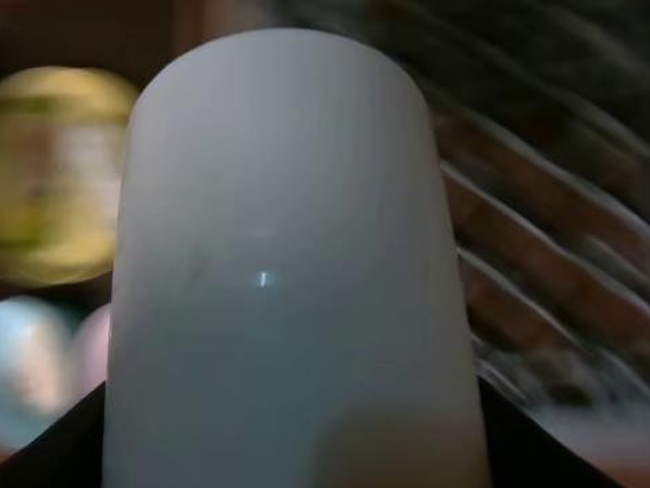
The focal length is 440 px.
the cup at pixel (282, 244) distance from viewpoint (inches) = 2.5
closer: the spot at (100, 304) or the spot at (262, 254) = spot at (262, 254)
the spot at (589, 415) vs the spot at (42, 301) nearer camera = spot at (589, 415)
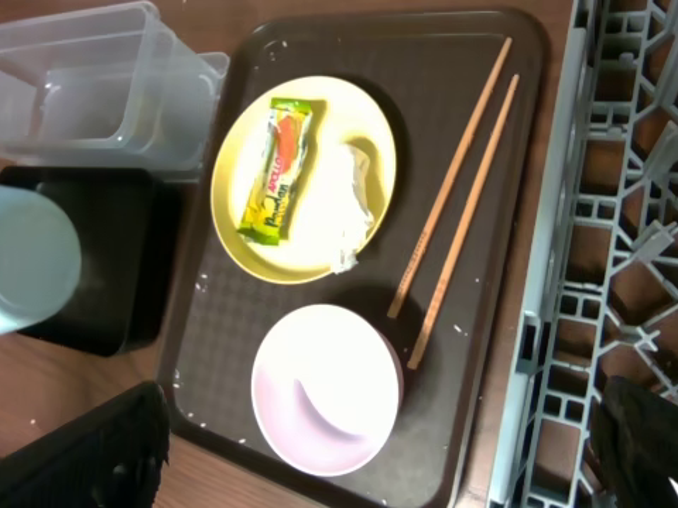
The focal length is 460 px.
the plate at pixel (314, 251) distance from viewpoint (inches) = 15.8
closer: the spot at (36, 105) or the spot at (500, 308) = spot at (500, 308)
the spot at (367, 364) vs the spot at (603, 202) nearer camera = spot at (603, 202)
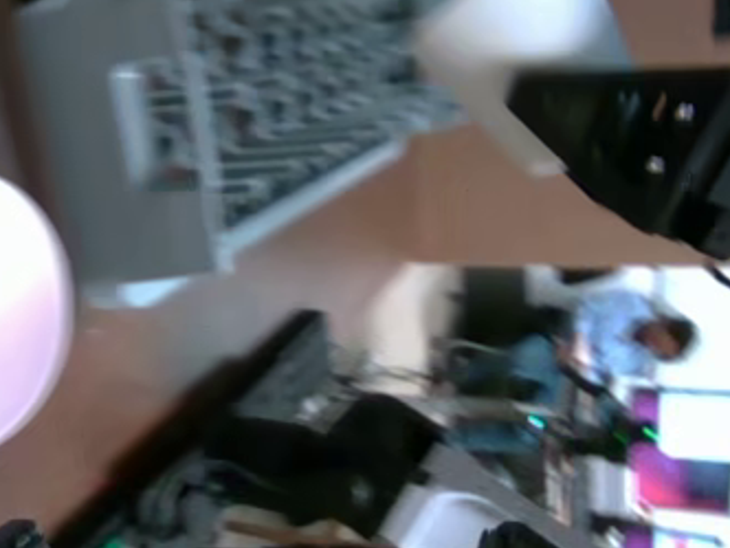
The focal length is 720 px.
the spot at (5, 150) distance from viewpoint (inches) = 13.4
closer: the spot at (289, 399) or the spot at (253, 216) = spot at (253, 216)
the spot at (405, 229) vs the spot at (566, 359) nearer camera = spot at (405, 229)
